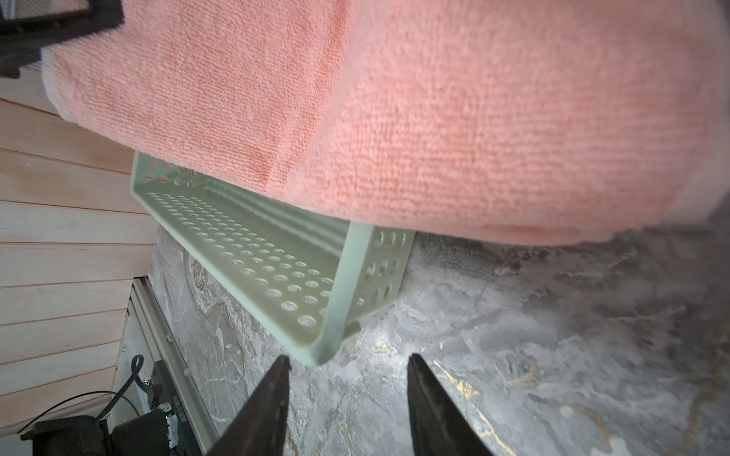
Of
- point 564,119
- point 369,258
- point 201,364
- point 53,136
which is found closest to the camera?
point 564,119

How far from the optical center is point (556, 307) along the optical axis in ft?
0.400

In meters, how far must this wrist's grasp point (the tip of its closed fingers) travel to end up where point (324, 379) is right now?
0.131

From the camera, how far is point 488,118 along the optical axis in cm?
6.1

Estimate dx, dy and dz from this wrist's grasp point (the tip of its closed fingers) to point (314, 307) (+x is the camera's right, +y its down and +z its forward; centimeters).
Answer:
(-1.8, -0.8, 4.4)

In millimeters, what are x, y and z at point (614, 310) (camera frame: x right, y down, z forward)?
(115, 35, 110)

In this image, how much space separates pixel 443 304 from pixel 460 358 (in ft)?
0.094

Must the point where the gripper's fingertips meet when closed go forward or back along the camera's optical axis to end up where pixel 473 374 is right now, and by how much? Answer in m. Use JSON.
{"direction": "forward", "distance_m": 0.047}

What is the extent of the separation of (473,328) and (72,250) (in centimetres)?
64.6

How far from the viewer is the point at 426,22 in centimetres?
6.5

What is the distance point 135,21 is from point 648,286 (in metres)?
0.283

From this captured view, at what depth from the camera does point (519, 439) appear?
0.127m

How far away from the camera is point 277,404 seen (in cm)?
7.7

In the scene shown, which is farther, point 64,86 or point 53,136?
point 53,136

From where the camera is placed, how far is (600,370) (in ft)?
0.367

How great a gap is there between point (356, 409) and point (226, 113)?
20.7cm

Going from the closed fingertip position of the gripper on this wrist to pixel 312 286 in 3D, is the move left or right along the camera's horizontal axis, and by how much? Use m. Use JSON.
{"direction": "left", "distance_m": 0.022}

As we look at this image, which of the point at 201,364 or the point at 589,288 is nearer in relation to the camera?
the point at 589,288

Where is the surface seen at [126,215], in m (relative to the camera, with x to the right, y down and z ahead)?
(-0.425, -0.015, 0.489)

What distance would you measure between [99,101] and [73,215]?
1.435 ft

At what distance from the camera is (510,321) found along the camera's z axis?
13.3 cm

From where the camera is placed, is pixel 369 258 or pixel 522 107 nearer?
pixel 522 107

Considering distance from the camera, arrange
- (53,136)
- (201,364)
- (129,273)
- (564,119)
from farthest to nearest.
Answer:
(129,273), (53,136), (201,364), (564,119)

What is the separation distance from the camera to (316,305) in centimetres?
14.1

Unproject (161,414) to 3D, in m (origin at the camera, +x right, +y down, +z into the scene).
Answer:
(-0.253, 0.241, 0.343)

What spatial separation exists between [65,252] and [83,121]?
46.1 cm

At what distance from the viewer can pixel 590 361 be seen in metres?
0.114
